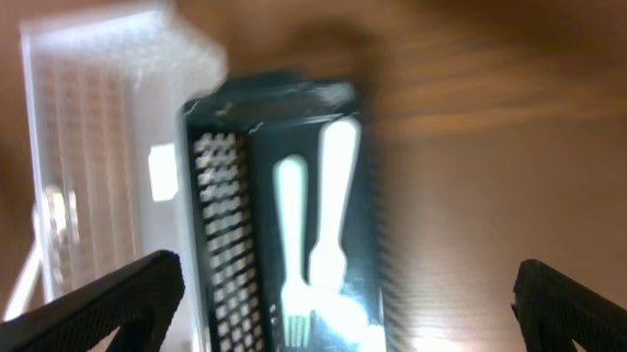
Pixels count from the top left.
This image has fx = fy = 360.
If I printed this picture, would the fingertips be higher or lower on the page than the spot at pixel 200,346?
higher

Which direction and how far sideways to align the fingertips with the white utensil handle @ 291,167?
left 4.8 centimetres

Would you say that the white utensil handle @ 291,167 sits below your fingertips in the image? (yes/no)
no

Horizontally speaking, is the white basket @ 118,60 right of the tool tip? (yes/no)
no

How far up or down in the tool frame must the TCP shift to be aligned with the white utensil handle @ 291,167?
down 6.8 centimetres

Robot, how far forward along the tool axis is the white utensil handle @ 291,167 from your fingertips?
20.4 centimetres

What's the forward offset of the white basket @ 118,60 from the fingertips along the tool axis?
22.3 centimetres

